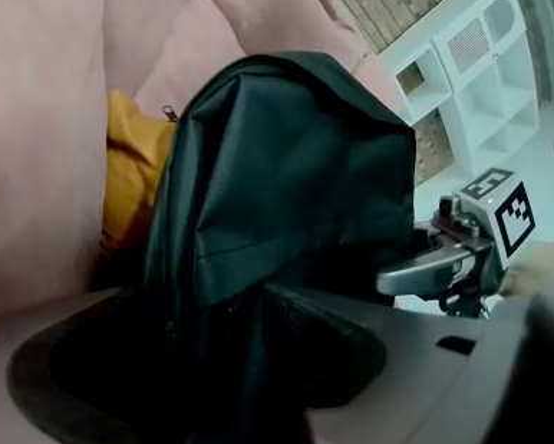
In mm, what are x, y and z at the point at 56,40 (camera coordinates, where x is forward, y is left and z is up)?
(35, 80, 68)

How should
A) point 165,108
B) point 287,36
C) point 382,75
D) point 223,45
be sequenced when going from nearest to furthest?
point 165,108 → point 223,45 → point 287,36 → point 382,75

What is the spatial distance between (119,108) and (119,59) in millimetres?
43

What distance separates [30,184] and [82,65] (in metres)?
0.06

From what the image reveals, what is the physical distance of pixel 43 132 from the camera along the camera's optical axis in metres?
0.04

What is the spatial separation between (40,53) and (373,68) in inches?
22.21

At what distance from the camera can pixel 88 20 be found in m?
0.04

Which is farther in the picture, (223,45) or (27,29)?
(223,45)

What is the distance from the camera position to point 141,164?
108mm

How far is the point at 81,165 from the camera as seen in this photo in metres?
0.07

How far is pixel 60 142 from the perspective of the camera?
51 mm

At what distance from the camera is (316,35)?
26.0 centimetres

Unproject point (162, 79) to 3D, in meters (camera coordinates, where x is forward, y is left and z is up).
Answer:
(0.163, 0.107, 0.141)

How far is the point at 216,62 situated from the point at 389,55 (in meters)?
1.12

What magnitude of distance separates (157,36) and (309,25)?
0.23m

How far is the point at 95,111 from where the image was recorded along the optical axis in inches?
2.75

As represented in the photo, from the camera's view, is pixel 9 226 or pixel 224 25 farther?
pixel 224 25

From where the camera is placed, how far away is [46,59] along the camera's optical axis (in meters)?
0.03

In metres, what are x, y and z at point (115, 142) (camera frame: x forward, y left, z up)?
(0.099, 0.096, 0.046)

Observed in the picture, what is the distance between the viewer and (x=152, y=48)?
127mm

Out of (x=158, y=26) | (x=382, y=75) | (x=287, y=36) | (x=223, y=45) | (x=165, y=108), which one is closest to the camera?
(x=158, y=26)

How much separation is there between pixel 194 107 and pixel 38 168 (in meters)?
0.07

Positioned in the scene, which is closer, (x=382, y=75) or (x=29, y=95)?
(x=29, y=95)
